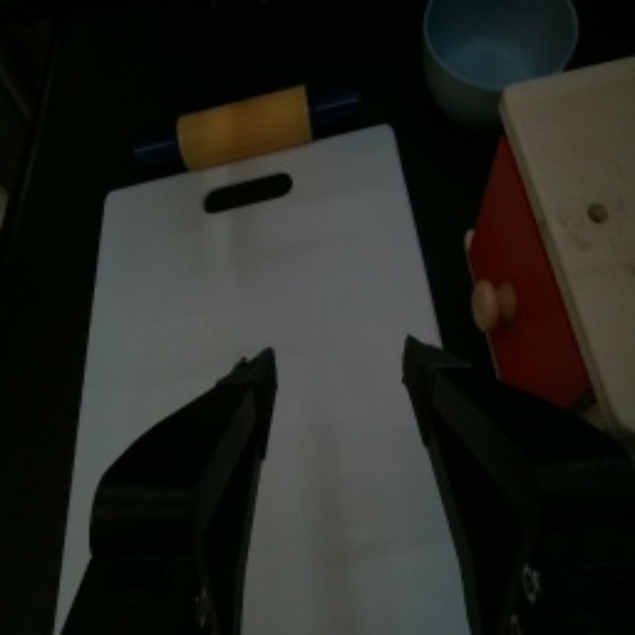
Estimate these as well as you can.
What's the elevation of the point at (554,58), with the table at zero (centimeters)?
2.7cm.
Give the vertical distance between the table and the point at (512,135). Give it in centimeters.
9.7cm.
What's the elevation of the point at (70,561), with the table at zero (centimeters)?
0.0cm.
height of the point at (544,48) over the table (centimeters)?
2.4cm.
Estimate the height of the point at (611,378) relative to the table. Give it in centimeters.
10.0cm.
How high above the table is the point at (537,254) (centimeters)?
8.3cm.
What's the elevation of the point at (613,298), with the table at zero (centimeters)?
10.1cm.
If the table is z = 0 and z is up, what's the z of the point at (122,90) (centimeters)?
0.0cm.
